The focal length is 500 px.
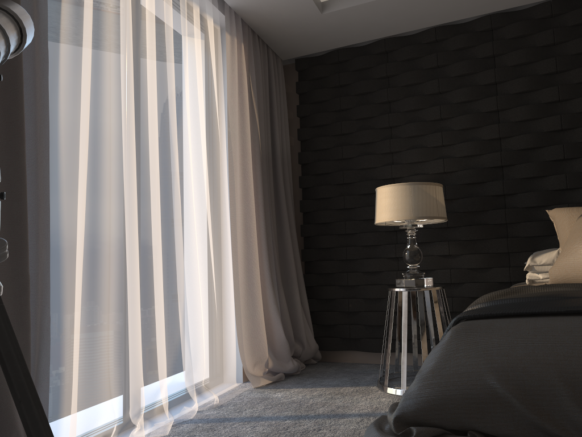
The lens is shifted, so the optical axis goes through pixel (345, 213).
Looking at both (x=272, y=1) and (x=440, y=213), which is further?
(x=272, y=1)

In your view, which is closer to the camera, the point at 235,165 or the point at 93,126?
the point at 93,126

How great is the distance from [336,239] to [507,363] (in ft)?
8.74

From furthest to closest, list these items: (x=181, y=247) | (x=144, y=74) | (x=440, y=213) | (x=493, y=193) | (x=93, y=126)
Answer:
(x=493, y=193) > (x=440, y=213) > (x=181, y=247) > (x=144, y=74) > (x=93, y=126)

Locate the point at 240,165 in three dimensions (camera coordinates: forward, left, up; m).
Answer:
(3.36, 0.71, 0.32)

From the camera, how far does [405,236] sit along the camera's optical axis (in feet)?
12.2

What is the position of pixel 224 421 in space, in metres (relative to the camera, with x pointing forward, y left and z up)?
(2.53, 0.62, -1.05)

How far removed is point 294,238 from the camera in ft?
13.0

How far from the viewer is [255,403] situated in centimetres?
285

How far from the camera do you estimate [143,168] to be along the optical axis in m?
2.38

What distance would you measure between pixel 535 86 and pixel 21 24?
3.10 metres

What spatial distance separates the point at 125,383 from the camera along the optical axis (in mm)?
2173

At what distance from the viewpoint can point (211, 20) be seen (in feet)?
10.2

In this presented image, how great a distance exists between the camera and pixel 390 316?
128 inches

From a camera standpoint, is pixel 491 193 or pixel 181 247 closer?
pixel 181 247

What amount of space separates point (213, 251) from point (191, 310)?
440 millimetres

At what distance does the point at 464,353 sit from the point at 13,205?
1427 mm

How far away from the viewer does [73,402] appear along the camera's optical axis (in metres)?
1.86

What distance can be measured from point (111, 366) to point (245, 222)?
1369mm

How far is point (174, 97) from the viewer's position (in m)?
2.61

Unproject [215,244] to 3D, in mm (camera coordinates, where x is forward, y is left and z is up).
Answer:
(3067, 803, -189)

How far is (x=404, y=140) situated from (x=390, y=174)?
0.28 m

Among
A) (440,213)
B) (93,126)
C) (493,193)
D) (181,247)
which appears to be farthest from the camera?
(493,193)
